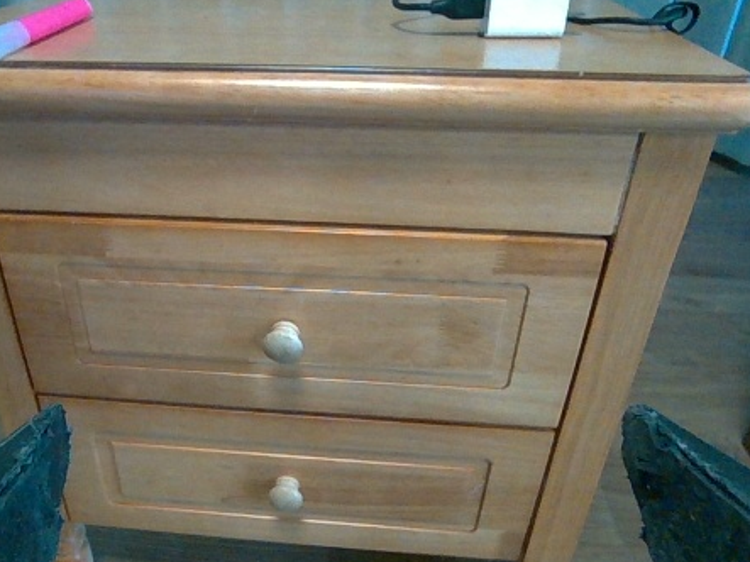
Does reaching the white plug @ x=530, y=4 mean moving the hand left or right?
right

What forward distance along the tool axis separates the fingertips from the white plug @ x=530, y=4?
34.0 cm

